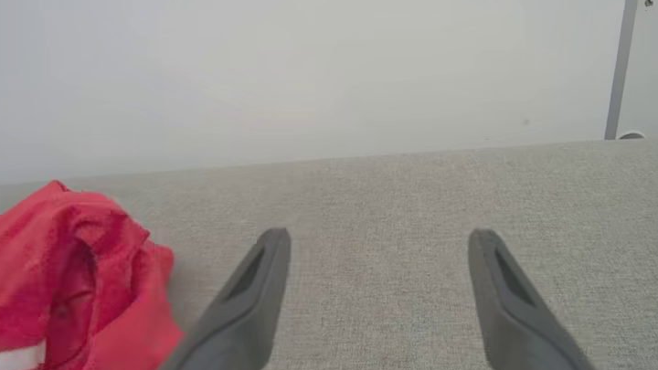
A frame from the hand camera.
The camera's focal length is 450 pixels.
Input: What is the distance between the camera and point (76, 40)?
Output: 60.5 centimeters
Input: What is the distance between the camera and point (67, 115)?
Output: 66.6 centimeters
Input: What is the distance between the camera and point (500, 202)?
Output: 32.3 centimeters
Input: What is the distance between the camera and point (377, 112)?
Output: 59.0 centimeters
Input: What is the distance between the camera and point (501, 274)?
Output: 9.0 centimeters
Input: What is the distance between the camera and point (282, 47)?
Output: 56.6 centimeters
